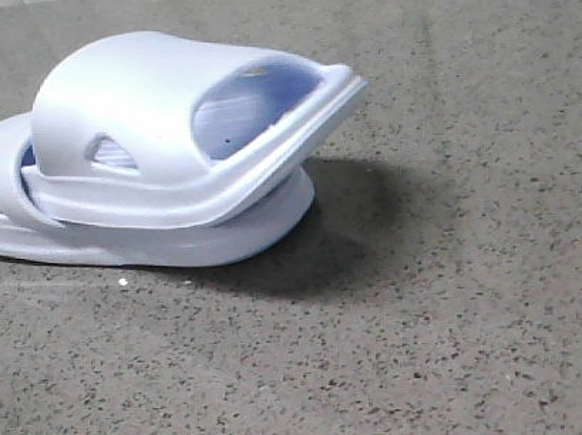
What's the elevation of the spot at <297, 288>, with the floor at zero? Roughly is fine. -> about 0mm
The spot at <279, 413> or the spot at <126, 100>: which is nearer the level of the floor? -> the spot at <279, 413>
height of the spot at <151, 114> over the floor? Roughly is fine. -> about 87mm
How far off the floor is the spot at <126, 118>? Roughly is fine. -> about 87mm
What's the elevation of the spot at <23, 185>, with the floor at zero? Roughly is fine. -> about 50mm
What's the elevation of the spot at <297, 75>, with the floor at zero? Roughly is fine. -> about 74mm
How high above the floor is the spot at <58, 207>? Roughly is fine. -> about 44mm
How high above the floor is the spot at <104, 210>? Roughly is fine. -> about 47mm
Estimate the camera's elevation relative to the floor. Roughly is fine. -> about 193mm
